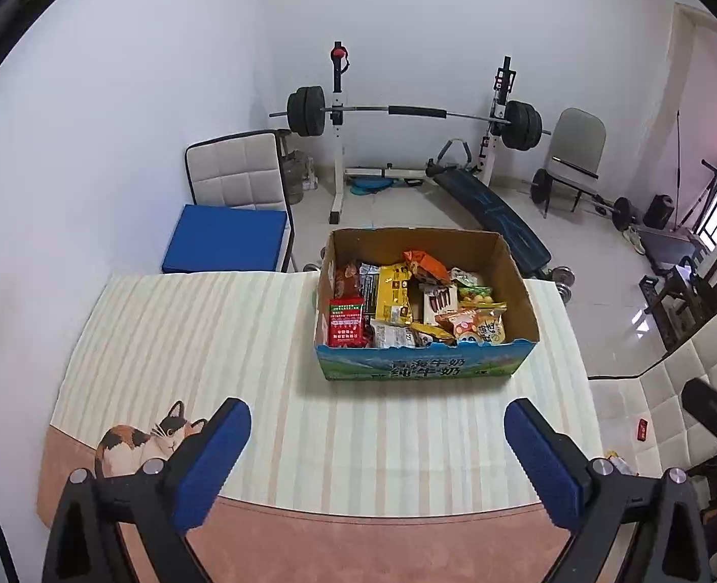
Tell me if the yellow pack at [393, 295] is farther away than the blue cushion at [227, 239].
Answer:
no
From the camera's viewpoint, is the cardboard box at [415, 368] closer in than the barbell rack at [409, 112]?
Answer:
yes
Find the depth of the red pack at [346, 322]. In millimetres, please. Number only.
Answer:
516
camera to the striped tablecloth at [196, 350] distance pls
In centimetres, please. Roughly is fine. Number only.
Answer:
53
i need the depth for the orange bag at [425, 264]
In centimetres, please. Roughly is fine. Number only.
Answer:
56
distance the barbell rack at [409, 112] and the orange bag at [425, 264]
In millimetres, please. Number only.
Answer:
1391
